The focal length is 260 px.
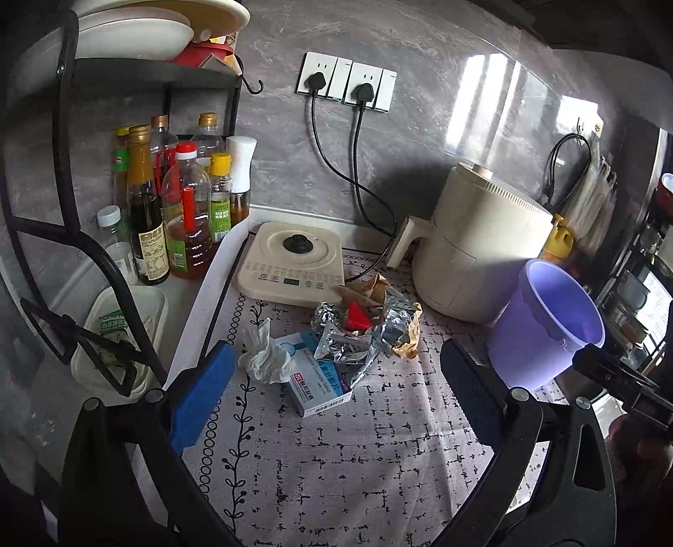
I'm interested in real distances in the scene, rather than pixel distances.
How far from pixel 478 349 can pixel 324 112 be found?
0.53 m

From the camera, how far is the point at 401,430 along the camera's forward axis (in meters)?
0.26

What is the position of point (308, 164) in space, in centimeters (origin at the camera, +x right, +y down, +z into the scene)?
(-5.4, -21.3, 49.3)

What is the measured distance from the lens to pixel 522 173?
1.634 ft

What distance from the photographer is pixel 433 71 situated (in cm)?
37.4

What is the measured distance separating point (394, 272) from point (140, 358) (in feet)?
1.57

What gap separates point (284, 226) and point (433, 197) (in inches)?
13.30

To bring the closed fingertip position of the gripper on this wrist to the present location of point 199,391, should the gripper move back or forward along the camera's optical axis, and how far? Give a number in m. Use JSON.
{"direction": "back", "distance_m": 0.057}

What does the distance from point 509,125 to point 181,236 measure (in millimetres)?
701

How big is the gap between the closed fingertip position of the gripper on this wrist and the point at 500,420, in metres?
0.09

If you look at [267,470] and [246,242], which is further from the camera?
[246,242]

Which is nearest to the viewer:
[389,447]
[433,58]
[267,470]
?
[267,470]

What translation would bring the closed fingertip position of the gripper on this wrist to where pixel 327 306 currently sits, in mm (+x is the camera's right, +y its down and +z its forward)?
(-12, 17, 235)

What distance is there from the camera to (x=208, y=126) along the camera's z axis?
36.5 cm

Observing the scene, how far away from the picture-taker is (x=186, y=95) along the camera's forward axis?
0.37 meters

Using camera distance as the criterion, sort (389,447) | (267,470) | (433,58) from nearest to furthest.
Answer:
(267,470), (389,447), (433,58)

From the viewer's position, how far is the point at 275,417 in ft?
0.82

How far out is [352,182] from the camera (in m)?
0.48

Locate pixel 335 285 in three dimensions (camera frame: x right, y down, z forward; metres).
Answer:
(0.000, 0.025, 0.419)

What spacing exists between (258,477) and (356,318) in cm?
23.7

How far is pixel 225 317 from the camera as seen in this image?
1.143 feet

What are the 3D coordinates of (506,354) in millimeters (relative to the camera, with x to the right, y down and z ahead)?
(273, 135, 332)

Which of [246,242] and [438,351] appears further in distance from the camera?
[246,242]

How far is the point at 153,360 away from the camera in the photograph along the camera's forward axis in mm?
188

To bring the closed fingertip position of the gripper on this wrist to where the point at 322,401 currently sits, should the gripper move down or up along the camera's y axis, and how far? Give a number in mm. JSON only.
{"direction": "down", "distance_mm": 109}

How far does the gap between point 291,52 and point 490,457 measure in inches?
28.62

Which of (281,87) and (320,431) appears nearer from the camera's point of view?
(320,431)
